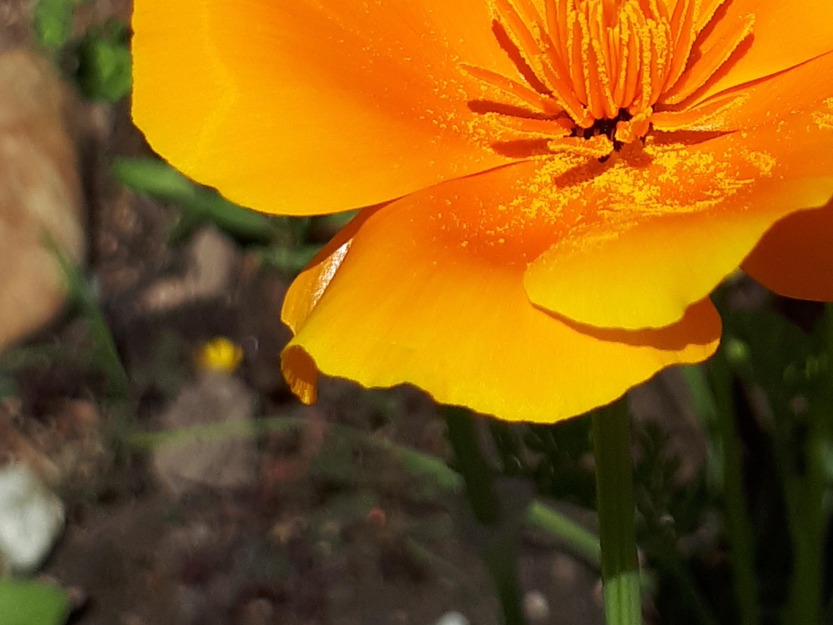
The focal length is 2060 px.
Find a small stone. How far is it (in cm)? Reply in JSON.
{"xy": [212, 446], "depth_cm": 29.3}
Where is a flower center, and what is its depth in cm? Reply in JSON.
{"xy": [608, 47], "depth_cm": 16.1}
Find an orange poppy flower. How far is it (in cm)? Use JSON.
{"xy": [596, 48], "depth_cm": 16.1}
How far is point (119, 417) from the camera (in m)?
0.299
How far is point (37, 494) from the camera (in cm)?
28.9
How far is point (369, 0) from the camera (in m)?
0.166
